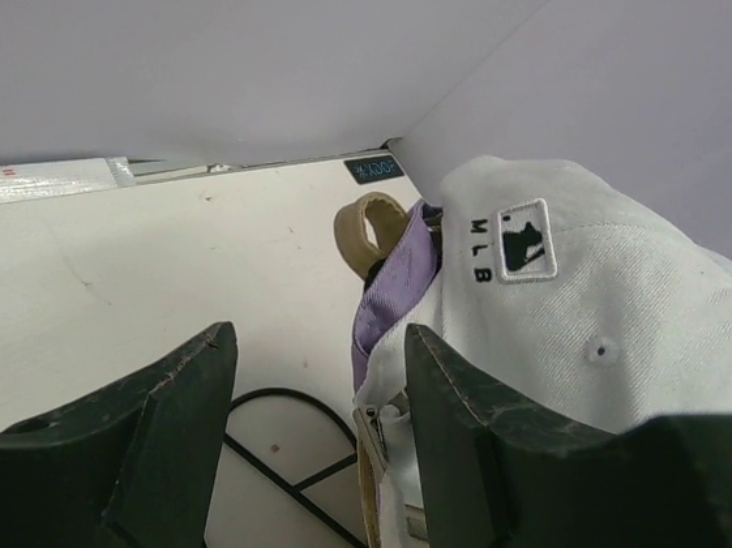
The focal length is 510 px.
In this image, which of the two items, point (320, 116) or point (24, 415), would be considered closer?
point (24, 415)

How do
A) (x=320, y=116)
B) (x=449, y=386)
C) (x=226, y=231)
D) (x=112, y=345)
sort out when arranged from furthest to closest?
1. (x=320, y=116)
2. (x=226, y=231)
3. (x=112, y=345)
4. (x=449, y=386)

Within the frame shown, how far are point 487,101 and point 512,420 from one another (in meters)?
0.63

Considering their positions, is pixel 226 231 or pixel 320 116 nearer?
pixel 226 231

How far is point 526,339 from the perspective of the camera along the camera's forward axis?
0.15 metres

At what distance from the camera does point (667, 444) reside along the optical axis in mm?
36

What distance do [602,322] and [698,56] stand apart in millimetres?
507

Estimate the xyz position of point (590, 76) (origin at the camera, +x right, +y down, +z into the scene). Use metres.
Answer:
(0.247, -0.218, 0.577)

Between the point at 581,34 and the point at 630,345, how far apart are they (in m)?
0.54

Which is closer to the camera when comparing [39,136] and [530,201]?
[530,201]

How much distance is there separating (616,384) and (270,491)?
0.25m

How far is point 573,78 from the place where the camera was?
587mm

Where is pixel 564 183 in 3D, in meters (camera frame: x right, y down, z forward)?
(0.065, -0.030, 0.171)

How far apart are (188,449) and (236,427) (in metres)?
0.24

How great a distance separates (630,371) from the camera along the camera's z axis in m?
0.14

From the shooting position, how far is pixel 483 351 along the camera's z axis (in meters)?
0.16

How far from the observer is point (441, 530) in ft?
0.32

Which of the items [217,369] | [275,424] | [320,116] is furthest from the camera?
[320,116]

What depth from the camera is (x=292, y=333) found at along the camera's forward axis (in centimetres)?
40.4

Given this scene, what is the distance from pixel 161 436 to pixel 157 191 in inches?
13.26

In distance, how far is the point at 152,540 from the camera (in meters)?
0.08

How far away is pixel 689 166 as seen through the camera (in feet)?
1.80

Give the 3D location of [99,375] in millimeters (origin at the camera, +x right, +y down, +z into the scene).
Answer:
(-155, 59, 289)
